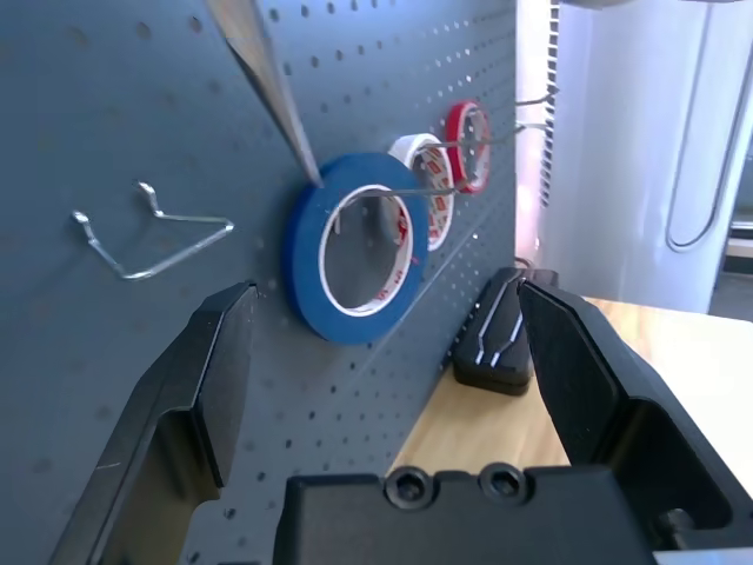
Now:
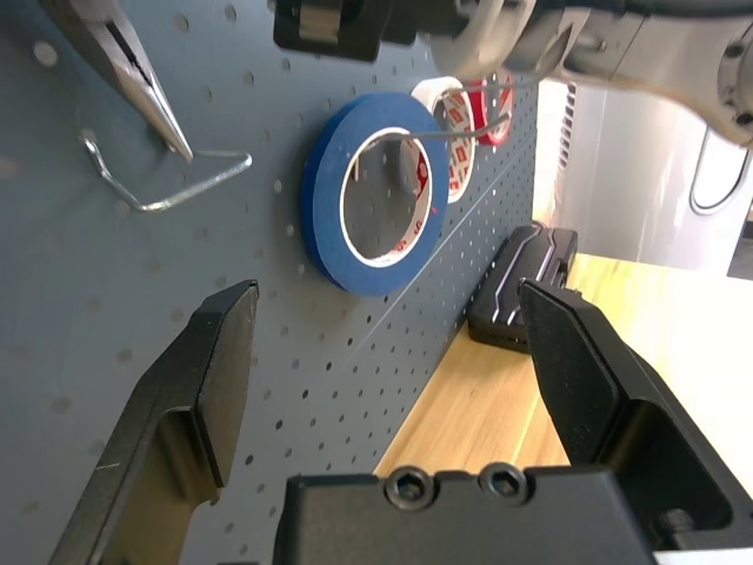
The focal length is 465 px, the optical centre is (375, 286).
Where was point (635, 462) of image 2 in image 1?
on the gripper
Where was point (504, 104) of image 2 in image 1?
[481, 155]
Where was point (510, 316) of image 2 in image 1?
[494, 357]
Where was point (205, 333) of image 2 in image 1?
on the gripper
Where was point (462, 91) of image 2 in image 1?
[439, 146]
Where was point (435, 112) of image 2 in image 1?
[414, 167]
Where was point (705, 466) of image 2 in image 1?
on the gripper
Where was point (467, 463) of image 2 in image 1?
hidden
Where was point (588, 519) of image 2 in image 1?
on the gripper
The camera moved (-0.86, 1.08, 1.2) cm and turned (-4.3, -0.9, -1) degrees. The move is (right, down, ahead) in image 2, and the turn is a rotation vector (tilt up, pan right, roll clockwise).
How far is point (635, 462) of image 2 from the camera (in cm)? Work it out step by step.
Match in image 1: it moves with the camera, so can't triangulate
Estimated depth ≈ 8.6 cm
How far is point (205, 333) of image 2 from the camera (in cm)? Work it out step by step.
Match in image 1: it moves with the camera, so can't triangulate
Estimated depth ≈ 9.4 cm
